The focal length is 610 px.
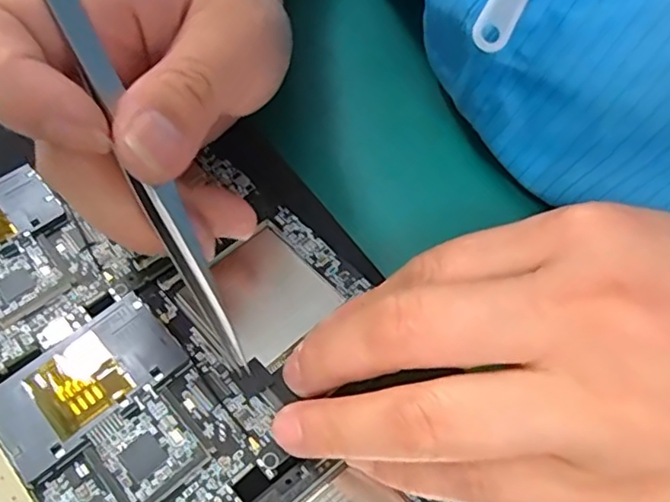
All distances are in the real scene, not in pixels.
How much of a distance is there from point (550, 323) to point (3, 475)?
5.88 inches

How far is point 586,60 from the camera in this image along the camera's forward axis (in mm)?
188

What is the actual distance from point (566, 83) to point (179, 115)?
119 mm

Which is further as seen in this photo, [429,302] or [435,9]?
[435,9]

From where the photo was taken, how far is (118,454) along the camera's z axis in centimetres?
16.9

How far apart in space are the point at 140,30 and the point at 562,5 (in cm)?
11.7

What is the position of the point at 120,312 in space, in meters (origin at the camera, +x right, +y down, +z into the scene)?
(-0.070, 0.020, 0.190)

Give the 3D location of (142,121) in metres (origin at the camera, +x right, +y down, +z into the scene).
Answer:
(-0.046, -0.031, 0.140)

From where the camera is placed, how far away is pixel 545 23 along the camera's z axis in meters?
0.18

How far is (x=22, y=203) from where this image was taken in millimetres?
211

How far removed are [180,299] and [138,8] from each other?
9.0 centimetres

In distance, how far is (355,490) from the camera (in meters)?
0.17

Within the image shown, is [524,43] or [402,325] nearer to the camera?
[402,325]

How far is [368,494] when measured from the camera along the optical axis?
167 mm

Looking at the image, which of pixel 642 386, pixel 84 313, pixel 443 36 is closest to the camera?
pixel 642 386

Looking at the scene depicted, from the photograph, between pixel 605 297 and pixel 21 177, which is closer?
pixel 605 297

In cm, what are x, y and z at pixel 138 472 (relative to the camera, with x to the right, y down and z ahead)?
(-5.7, 6.4, 16.7)

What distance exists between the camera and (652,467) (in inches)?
5.28

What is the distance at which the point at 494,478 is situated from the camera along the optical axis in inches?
5.68

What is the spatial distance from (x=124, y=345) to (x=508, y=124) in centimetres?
15.0

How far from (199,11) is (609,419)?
0.14 metres

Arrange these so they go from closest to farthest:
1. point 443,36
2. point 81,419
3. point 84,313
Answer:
1. point 81,419
2. point 84,313
3. point 443,36

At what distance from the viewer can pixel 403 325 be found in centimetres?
14.2
